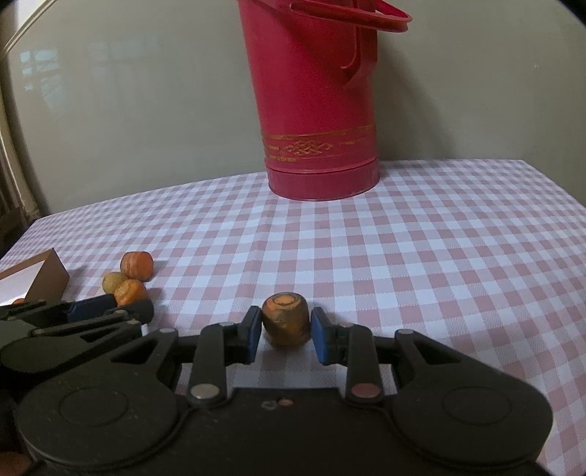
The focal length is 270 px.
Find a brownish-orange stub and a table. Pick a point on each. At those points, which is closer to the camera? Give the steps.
Brownish-orange stub: pixel (286, 324), depth ≈ 13.7 cm
Table: pixel (440, 256), depth ≈ 20.3 cm
Comparison: 13.7 < 20.3
Closer: brownish-orange stub
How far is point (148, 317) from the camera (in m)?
0.185
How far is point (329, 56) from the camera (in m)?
0.219
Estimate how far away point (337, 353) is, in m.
0.096
